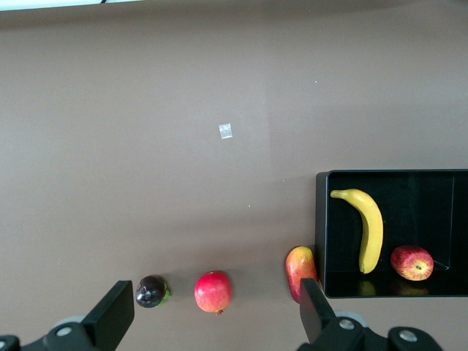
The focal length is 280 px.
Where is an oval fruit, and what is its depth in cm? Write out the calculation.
Pixel: (300, 259)
Opposite edges: (287, 277), (316, 270)
Apparent size = sqrt((316 - 287)^2 + (277 - 270)^2) = 30 px
Physical size: about 5.9 cm
Distance from the camera = focal length * physical size / apparent size = 280 * 5.9 / 30 = 55.1 cm
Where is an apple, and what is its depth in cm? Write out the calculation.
Pixel: (412, 261)
Opposite edges: (412, 245), (412, 280)
Apparent size = 280 - 245 = 35 px
Physical size: about 7.0 cm
Distance from the camera = focal length * physical size / apparent size = 280 * 7.0 / 35 = 56.0 cm
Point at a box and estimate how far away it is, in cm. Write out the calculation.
Pixel: (423, 202)
Opposite edges: (391, 170), (391, 296)
Apparent size = 296 - 170 = 126 px
Physical size: about 25.5 cm
Distance from the camera = focal length * physical size / apparent size = 280 * 25.5 / 126 = 56.7 cm
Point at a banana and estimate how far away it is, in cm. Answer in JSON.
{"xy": [356, 197], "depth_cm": 58.1}
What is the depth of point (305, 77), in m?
0.59
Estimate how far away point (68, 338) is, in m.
0.10
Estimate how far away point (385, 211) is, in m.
0.61
